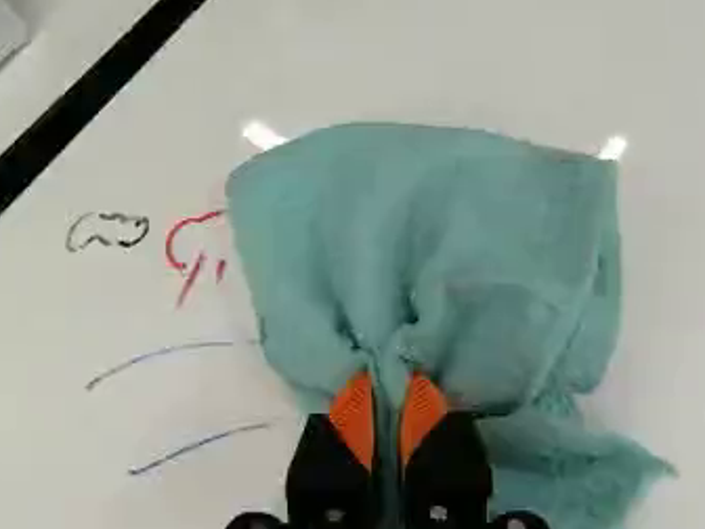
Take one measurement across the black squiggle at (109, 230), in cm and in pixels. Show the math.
Physical size ~ 4.0 cm
Endpoints: (65, 234), (150, 227)
Size in the image = sqrt((150 - 65)**2 + (234 - 227)**2) = 85 px
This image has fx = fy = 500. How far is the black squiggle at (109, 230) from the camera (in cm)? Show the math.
Distance from the camera = focal length * physical size / size in the image = 500 * 4.0 / 85 = 23.5 cm
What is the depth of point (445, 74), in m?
0.265
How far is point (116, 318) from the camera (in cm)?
22.3
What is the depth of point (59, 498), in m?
0.200
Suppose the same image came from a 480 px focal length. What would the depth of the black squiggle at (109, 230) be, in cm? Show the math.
Distance from the camera = focal length * physical size / size in the image = 480 * 4.0 / 85 = 22.6 cm
